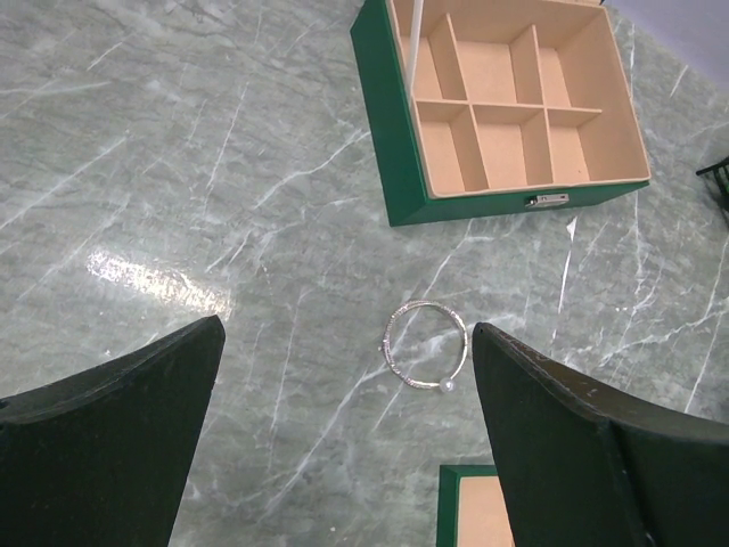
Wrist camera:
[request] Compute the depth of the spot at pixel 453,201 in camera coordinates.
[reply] 31.4 cm.
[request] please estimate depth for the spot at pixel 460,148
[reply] 37.6 cm.
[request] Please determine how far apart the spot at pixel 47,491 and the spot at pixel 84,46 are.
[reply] 32.2 cm.
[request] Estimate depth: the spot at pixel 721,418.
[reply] 45.6 cm.
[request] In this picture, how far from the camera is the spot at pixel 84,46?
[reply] 29.3 cm.
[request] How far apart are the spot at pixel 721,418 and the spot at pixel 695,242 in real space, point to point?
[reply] 18.8 cm.
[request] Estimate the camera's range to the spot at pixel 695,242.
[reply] 48.8 cm.
